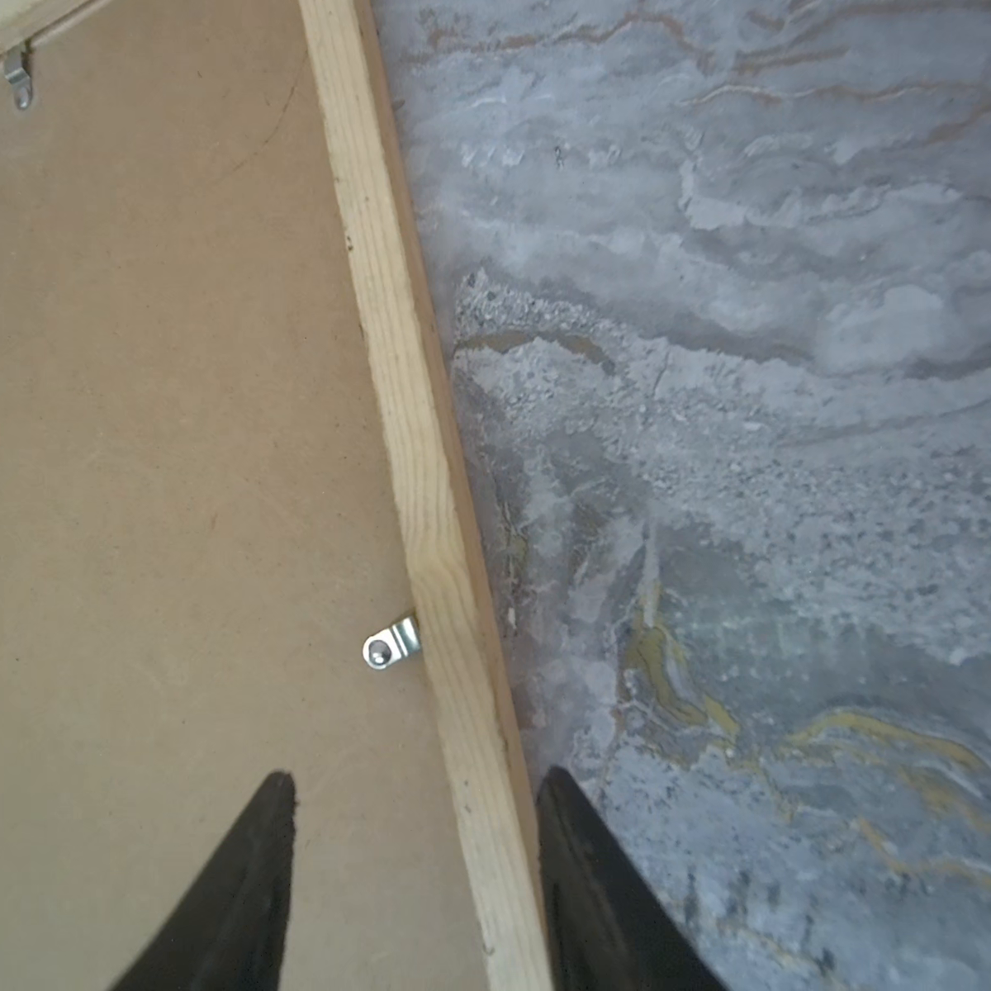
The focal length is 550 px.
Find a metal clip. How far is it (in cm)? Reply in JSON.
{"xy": [16, 67], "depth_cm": 18.9}
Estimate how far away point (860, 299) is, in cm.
11.9
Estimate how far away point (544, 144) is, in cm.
14.1
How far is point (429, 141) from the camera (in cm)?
15.0
